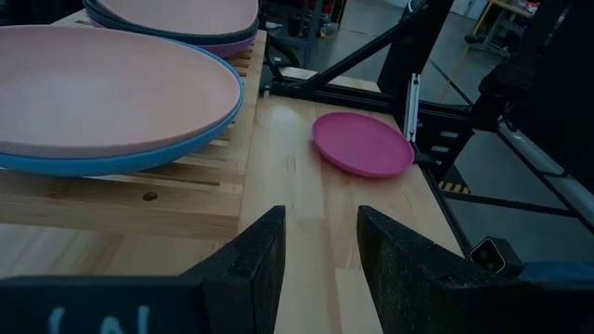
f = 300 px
The camera sees the surface at (12, 149) at a depth of 13.7 centimetres.
From where the picture was taken, the surface at (520, 86) is about 68.8 centimetres away.
The depth of the surface at (501, 32) is 465.7 centimetres.
The surface at (168, 32) is at a depth of 29.5 centimetres.
The range from the camera to the surface at (33, 200) is 17.2 centimetres.
